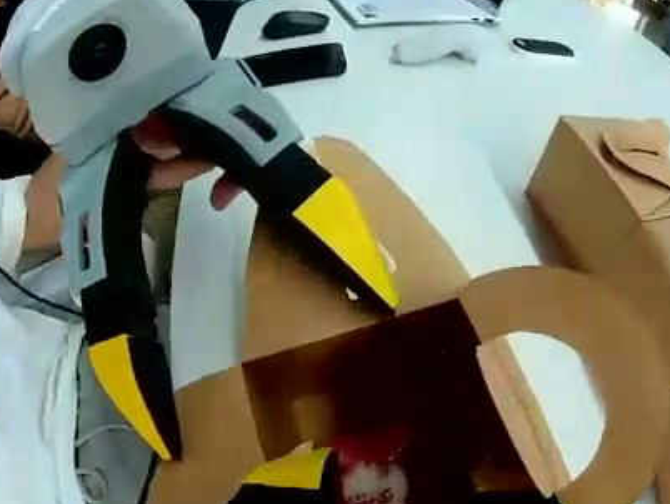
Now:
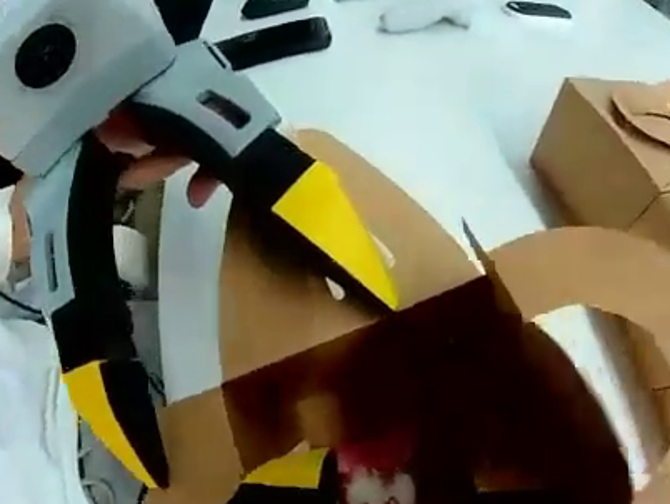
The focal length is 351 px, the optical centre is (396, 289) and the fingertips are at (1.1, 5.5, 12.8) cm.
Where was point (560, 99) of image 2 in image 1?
[555, 135]
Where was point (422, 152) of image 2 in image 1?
[426, 177]
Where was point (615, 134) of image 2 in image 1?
[603, 168]
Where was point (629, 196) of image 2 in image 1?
[613, 223]
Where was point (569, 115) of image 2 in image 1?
[561, 151]
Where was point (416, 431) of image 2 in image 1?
[411, 422]
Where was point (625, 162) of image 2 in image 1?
[611, 194]
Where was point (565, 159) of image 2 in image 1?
[556, 190]
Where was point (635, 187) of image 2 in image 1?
[620, 216]
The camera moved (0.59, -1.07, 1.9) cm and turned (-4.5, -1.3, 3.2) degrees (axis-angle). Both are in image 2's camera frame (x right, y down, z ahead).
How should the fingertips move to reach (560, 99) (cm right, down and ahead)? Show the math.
In image 1: (555, 135)
Lens distortion: too large to triangulate
Depth by eye ~ 18.4 cm
Right of the camera ~ 10.6 cm
Down from the camera ~ -12.3 cm
Offset = (right, down, depth) - fingertips = (10.6, -12.3, 18.4) - (1.1, 5.5, 12.8) = (9.5, -17.8, 5.6) cm
Is that point where the fingertips would close? no
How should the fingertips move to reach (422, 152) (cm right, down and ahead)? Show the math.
In image 1: (426, 177)
Lens distortion: small
Corrected for the turn = (426, 177) rotated by (4.5, 1.3, -3.2) degrees = (428, 144)
Shift in y = 144 - 152 = -8 px, too small to triangulate
Depth by eye ~ 24.0 cm
Right of the camera ~ 1.9 cm
Down from the camera ~ -9.9 cm
Offset = (right, down, depth) - fingertips = (1.9, -9.9, 24.0) - (1.1, 5.5, 12.8) = (0.8, -15.4, 11.2) cm
Is that point where the fingertips would close? no
